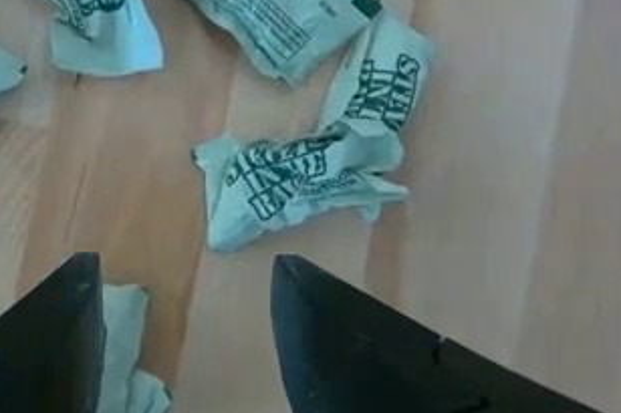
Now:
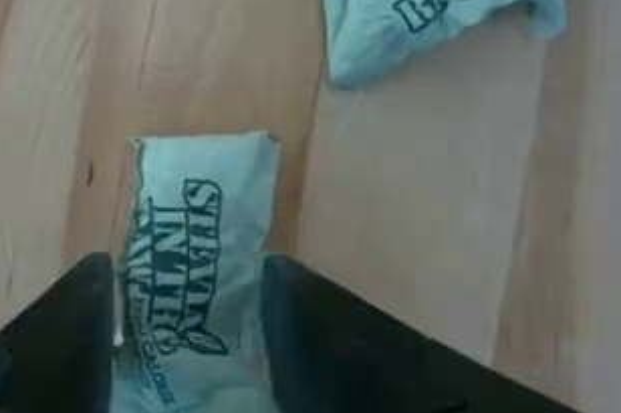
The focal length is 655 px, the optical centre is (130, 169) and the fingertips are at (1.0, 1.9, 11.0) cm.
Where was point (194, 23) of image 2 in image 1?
[108, 199]
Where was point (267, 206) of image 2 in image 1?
[137, 340]
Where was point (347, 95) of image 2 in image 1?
[222, 257]
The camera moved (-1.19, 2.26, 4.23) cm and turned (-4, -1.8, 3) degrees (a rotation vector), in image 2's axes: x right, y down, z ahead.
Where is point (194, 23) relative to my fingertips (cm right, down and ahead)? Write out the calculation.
Same point in image 1: (108, 199)
Lens distortion: small
Corrected for the turn = (108, 199) rotated by (4, 1.8, -3) degrees = (129, 154)
Shift in y = 154 - 23 = 131 px
Pixels from centre = 154 - 169 = -15 px
Depth = (focal length * move down - pixels from centre * move ahead) / shift = (655 * 2.26 - (-15) * 4.23) / 131 = (1480.3 - (-63.45)) / 131 = 1543.75 / 131 = 11.8 cm
Right of the camera = (x - centre x) * depth / focal length = (194 - 130) * 11.8 / 655 = 1.2 cm
Down from the camera = (y - centre y) * depth / focal length = (23 - 169) * 11.8 / 655 = -2.6 cm
From the fingertips = (right, down, depth) - fingertips = (1.2, -2.6, 11.8) - (1.0, 1.9, 11.0) = (0.2, -4.5, 0.8) cm
Would the fingertips close on that exact spot? no
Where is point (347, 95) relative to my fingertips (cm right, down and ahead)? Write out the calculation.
Same point in image 1: (222, 257)
Lens distortion: small
Corrected for the turn = (222, 257) rotated by (4, 1.8, -3) degrees = (246, 206)
Shift in y = 206 - 95 = 111 px
Pixels from centre = 206 - 169 = 37 px
Depth = (focal length * move down - pixels from centre * move ahead) / shift = (655 * 2.26 - 37 * 4.23) / 111 = (1480.3 - 156.51) / 111 = 1323.79 / 111 = 11.9 cm
Right of the camera = (x - centre x) * depth / focal length = (347 - 130) * 11.9 / 655 = 3.9 cm
Down from the camera = (y - centre y) * depth / focal length = (95 - 169) * 11.9 / 655 = -1.3 cm
From the fingertips = (right, down, depth) - fingertips = (3.9, -1.3, 11.9) - (1.0, 1.9, 11.0) = (2.9, -3.2, 0.9) cm
Would the fingertips close on that exact spot? no
